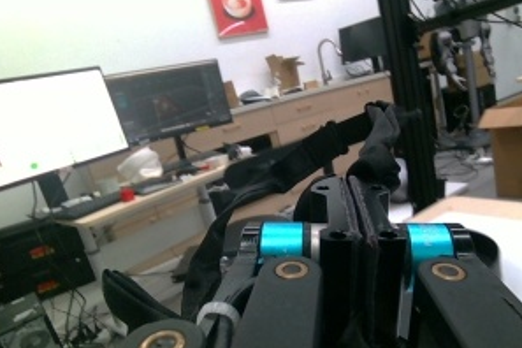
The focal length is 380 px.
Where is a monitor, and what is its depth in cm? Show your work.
Position in the image: (25, 125)
Edges: (9, 79), (38, 175)
Apparent size = √((38 - 9)² + (175 - 79)²) = 100 px
Physical size ≈ 34.2 cm
Depth = focal length · physical size / apparent size = 380 · 34.2 / 100 = 130.0 cm
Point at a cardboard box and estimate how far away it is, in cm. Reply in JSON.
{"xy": [512, 118], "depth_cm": 206.1}
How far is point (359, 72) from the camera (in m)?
3.745
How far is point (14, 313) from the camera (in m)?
1.410
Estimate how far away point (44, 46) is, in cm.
239.1
